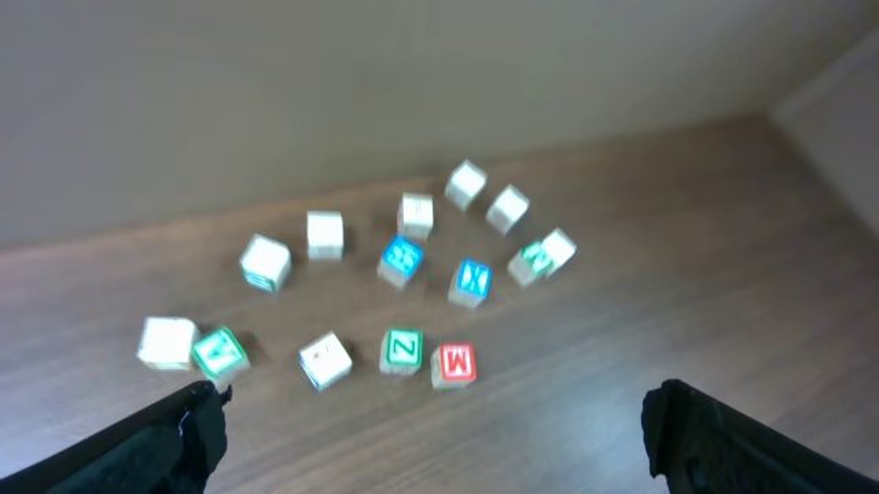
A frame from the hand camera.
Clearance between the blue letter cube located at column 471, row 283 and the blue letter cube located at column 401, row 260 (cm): 3.4 cm
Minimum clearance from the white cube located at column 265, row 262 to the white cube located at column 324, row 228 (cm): 1.8 cm
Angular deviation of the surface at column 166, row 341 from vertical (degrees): 87°
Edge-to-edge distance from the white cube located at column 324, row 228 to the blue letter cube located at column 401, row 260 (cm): 3.4 cm
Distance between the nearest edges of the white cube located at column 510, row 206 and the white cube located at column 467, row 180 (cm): 1.9 cm
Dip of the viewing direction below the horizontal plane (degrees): 57°
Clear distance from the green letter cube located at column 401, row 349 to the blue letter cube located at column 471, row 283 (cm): 5.7 cm
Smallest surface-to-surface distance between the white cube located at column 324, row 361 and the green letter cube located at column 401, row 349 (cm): 2.5 cm
